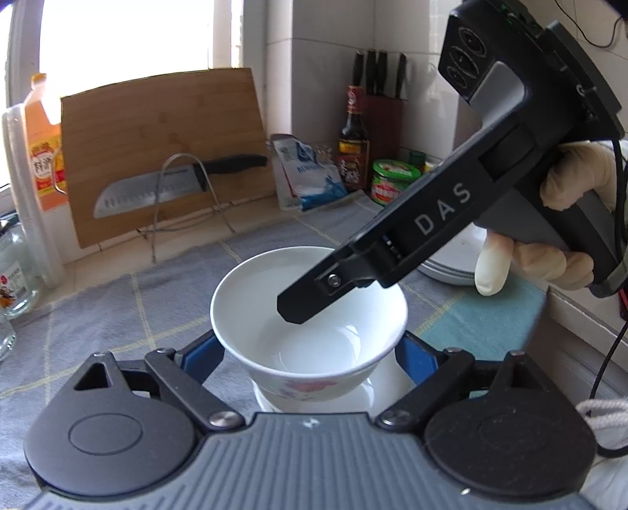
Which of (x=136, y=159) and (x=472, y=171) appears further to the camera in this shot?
(x=136, y=159)

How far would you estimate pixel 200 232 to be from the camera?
48.6 cm

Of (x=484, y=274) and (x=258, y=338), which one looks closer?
(x=484, y=274)

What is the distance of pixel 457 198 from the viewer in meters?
0.076

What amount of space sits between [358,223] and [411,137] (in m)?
0.305

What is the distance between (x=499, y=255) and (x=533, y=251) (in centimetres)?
1.9

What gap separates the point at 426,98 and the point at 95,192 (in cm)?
68.3

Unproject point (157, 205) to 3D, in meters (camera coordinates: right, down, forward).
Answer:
(-0.232, -0.088, 0.395)

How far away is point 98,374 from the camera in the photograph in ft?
0.246

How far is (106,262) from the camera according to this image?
408mm

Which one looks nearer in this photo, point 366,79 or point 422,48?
point 422,48

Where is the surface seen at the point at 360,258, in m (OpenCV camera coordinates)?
(0.016, -0.002, 0.092)

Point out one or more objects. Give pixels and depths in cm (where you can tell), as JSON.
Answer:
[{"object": "knife", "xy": [135, 193], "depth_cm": 37.6}, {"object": "white dish", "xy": [376, 392]}, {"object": "wire rack", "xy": [184, 165]}, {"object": "white bowl", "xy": [251, 309]}]

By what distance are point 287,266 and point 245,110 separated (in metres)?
0.410

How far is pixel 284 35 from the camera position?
486 millimetres

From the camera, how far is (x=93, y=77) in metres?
0.391

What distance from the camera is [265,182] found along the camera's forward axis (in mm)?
505

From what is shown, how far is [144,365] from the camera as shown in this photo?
0.289 ft
